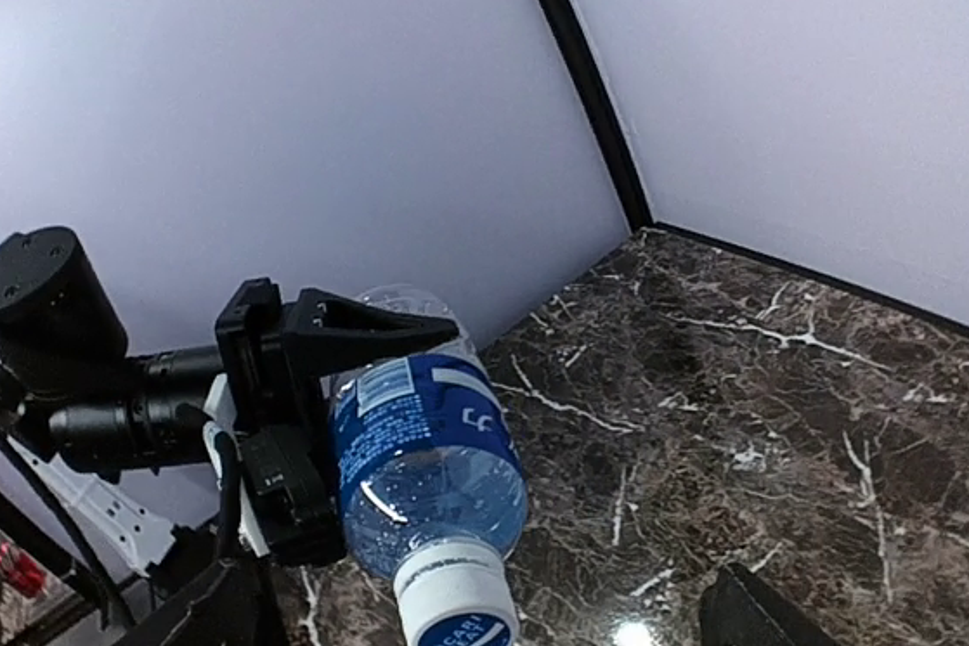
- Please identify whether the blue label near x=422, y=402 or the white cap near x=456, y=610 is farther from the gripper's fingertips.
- the blue label
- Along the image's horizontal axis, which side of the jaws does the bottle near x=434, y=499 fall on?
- left
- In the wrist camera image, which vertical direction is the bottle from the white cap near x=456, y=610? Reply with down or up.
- up
